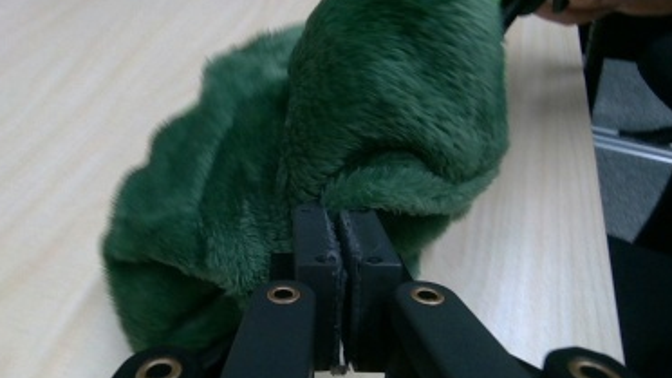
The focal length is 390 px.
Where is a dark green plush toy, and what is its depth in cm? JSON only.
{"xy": [347, 113], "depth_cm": 9.4}
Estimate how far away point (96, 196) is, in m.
0.214
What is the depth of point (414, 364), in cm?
6.3
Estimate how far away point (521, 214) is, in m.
0.205
